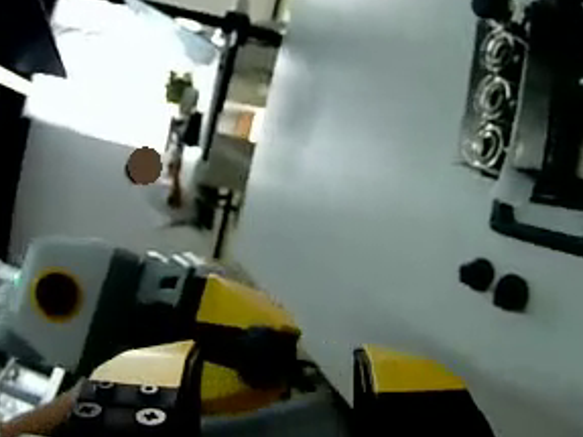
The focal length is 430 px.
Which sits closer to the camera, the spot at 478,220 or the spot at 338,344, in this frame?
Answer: spot at 478,220
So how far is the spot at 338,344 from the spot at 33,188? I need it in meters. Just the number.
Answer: 4.636
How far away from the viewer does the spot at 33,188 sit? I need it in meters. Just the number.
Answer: 4.050
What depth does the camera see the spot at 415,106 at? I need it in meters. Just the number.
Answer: 0.338
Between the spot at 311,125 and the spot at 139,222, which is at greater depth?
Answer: spot at 139,222
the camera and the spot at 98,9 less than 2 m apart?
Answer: No.
